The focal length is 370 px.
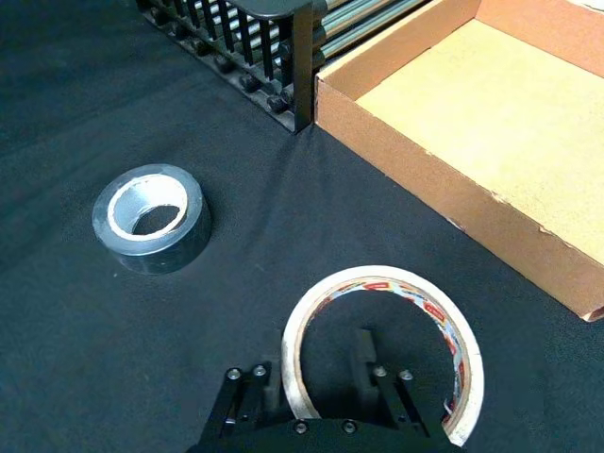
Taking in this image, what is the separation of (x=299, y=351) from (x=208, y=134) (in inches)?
6.39

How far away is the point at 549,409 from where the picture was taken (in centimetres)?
16.4

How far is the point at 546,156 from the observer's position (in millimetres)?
243

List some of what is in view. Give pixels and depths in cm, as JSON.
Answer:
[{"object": "silver tape", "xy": [161, 254], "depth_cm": 18.7}, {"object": "white tape", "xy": [414, 289], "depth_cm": 18.9}, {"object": "brown box", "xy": [454, 105], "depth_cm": 26.9}]

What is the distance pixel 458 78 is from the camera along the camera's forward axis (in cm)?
28.4

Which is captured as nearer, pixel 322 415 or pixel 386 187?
pixel 322 415

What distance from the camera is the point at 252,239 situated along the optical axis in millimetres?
214

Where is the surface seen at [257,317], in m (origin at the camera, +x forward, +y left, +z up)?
(0.190, 0.024, -0.044)

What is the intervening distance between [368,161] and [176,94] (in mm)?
156

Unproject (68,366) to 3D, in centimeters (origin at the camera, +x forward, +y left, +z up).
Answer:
(17.9, 11.5, -6.6)

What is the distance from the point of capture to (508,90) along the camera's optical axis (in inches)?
10.90

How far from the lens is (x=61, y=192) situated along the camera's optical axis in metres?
0.235

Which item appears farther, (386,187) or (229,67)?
(229,67)

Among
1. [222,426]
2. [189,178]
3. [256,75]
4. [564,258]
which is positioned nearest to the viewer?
[222,426]

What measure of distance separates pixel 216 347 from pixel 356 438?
0.299 ft

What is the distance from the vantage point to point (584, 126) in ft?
0.839

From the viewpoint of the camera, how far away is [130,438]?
0.162m

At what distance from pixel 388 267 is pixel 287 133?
12.1 centimetres
